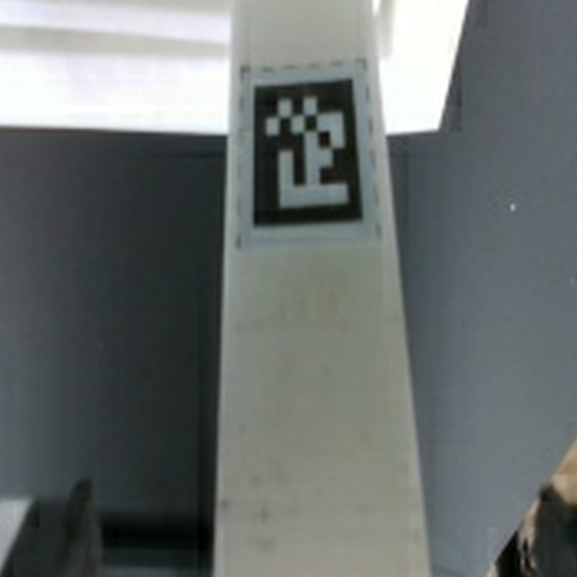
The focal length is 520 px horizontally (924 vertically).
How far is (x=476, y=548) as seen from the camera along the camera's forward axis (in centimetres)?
49.2

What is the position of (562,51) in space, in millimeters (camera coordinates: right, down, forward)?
(107, -52, 205)

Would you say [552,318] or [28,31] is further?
[552,318]

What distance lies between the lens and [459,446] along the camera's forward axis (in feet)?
1.26

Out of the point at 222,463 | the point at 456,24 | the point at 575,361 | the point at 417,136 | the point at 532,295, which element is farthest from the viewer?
the point at 575,361

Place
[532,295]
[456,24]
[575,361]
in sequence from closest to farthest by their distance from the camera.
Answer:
[456,24], [532,295], [575,361]

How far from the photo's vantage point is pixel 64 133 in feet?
0.75

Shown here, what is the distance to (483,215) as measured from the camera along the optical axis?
0.26 metres

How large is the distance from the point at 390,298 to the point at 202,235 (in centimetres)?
18.5

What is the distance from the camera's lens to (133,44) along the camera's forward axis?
0.17m

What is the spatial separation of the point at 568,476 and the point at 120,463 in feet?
8.34

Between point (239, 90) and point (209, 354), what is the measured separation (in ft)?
0.73

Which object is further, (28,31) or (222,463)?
(28,31)

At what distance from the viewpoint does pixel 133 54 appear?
0.17m

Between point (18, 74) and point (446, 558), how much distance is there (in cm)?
45.3

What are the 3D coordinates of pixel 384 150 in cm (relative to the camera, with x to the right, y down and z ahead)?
(1.8, -1.5, 10.0)

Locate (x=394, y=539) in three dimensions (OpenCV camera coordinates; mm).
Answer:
(15, 21, 77)

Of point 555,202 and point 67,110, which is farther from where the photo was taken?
point 555,202

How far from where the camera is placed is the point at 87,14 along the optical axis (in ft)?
0.53

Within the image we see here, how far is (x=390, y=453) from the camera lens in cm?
8.1

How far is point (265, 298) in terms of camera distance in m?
0.09

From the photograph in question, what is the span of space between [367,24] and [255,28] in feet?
0.08

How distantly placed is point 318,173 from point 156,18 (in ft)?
0.28
